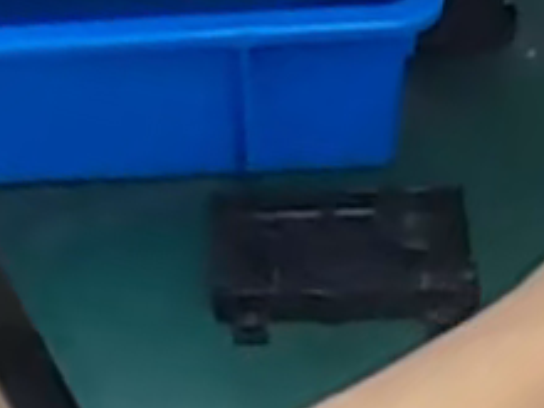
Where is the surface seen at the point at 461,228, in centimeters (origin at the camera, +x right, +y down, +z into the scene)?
(7.5, 1.0, 63.1)

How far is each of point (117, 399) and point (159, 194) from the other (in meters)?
0.104

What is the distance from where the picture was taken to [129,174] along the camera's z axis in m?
0.657

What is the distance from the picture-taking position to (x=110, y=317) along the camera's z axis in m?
0.619

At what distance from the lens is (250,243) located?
0.633m

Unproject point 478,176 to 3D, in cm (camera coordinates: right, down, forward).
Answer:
(8.6, -1.2, 66.1)

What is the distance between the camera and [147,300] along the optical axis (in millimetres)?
622

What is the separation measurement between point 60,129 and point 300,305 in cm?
12.6

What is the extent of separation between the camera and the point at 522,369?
343 mm

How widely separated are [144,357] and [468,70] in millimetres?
220

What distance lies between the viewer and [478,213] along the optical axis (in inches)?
25.20

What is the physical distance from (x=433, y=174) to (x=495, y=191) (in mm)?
26

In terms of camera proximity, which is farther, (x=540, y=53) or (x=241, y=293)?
(x=540, y=53)

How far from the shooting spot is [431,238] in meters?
0.628

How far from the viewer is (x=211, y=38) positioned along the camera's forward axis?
61.2 centimetres

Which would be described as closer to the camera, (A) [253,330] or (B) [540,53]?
(A) [253,330]

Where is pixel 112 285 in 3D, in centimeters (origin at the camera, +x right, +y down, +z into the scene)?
(-6.6, 3.4, 62.9)

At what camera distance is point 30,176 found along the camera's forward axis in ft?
2.148

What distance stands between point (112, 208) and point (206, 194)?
0.137 feet

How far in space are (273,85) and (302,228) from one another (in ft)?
0.198
